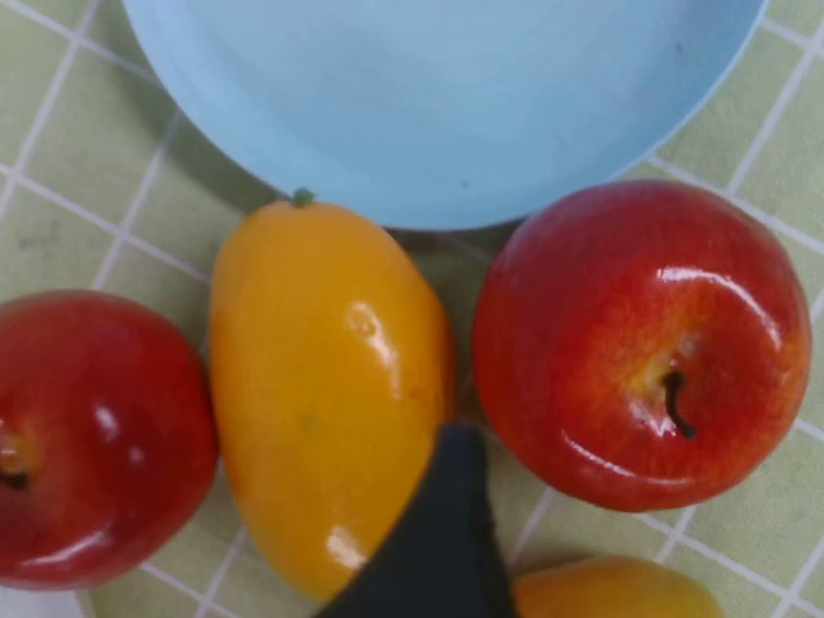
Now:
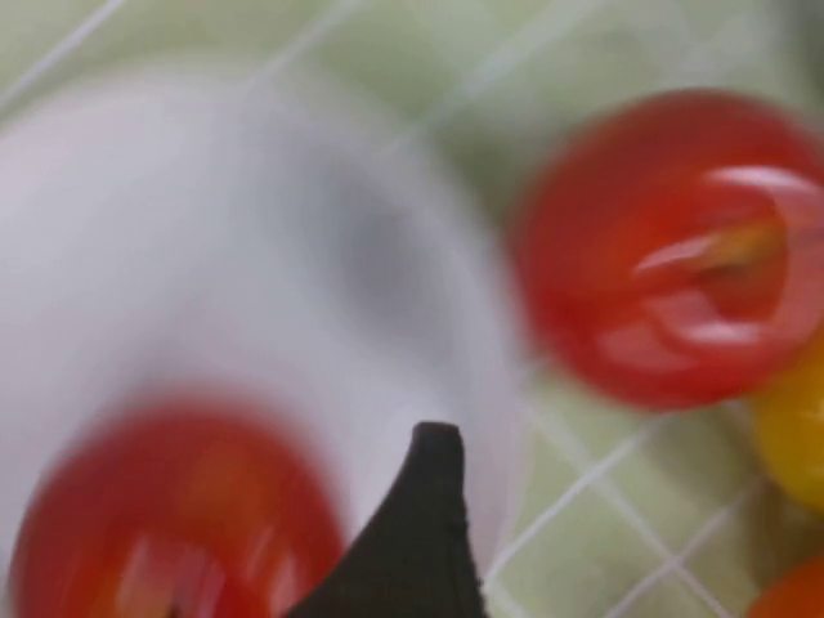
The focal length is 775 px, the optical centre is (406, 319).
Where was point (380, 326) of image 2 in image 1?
out of view
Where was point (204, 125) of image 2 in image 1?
out of view
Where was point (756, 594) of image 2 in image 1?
out of view
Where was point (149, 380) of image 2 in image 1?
out of view
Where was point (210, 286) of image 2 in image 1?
out of view
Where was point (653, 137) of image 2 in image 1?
out of view
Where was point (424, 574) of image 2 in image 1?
on the gripper
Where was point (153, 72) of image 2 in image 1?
out of view
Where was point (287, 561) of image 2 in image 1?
out of view
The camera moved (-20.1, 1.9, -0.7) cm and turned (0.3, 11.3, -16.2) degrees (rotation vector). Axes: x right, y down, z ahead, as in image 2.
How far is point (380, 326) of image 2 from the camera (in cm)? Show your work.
In image 1: out of view, so can't triangulate
Estimated depth ≈ 23.6 cm
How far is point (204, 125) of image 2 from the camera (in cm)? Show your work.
In image 1: out of view, so can't triangulate
Estimated depth ≈ 22.6 cm
